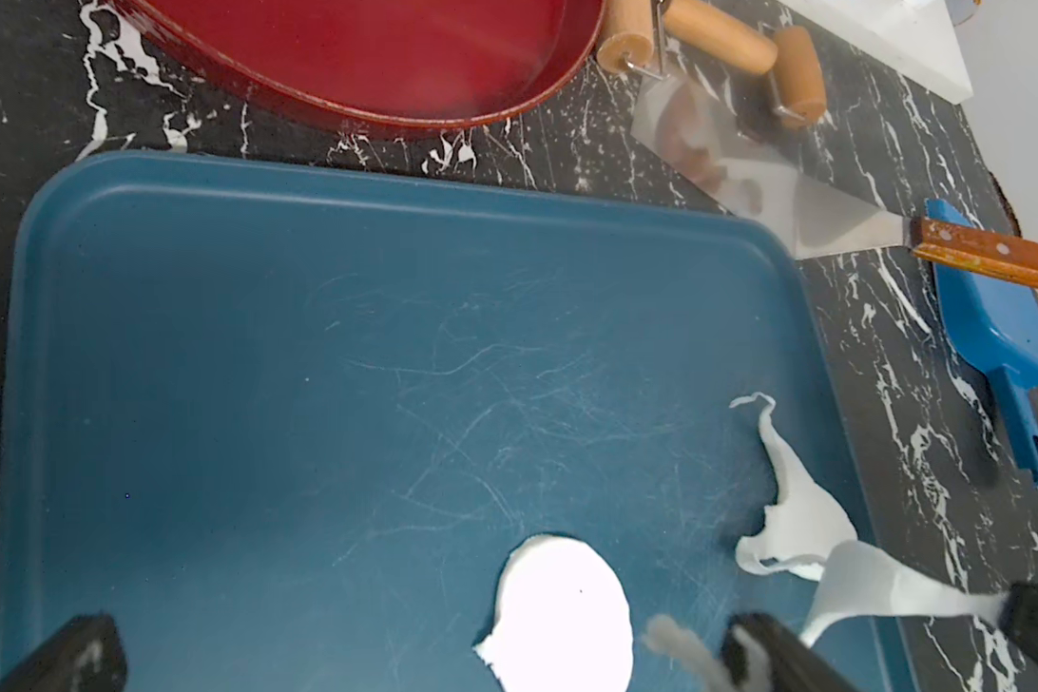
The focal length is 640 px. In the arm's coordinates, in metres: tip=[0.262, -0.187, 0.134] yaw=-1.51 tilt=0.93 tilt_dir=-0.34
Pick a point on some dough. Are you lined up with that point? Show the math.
Dough: at (807, 521)
Spot straight below the gripper: (243, 599)
Offset right in the image ≈ 0.262 m
Offset up in the image ≈ 0.024 m
Image right, in the arm's axes = (cos(yaw), sin(yaw)) = (cos(-1.51), sin(-1.51)) = (0.061, -0.998)
Image up, in the arm's axes = (-sin(yaw), cos(yaw)) = (0.998, 0.061)
Move = offset right × image right + offset up × image up = 0.262 × (0.061, -0.998) + 0.024 × (0.998, 0.061) = (0.040, -0.260) m
New position = tip + move = (0.262, -0.187) + (0.040, -0.260) = (0.302, -0.447) m
Length of the move = √(0.040² + (-0.260)²) = 0.263 m
Lined up (within 0.02 m)? 0.263 ≥ 0.02, so no
